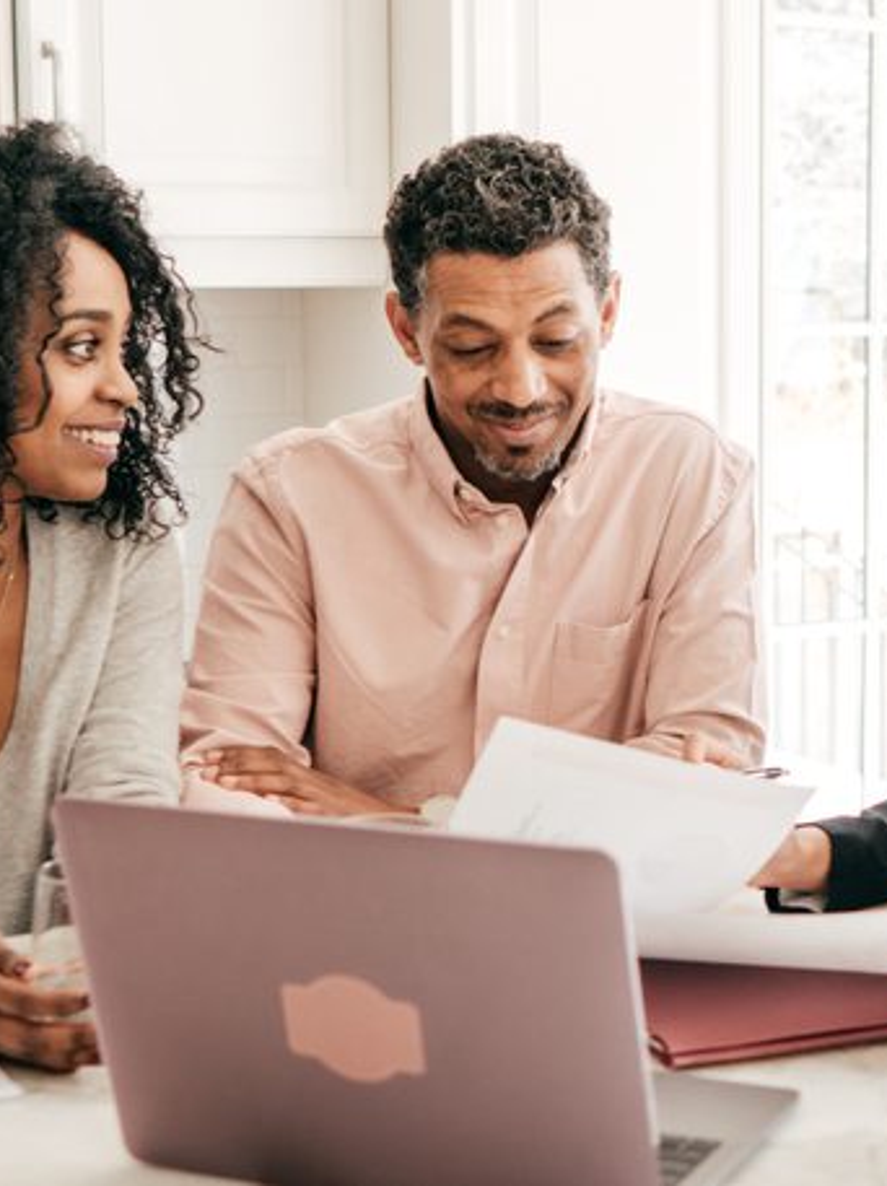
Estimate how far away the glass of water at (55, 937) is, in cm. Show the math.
Edge pixels: (47, 857), (79, 1018)
Physical size ≈ 10.9 cm
Size in pixels = sqrt((79 - 47)^2 + (1018 - 857)^2) = 164 px
Focal length ≈ 2660 px
Distance from the camera = focal length * physical size / size in pixels = 2660 * 10.9 / 164 = 176.8 cm
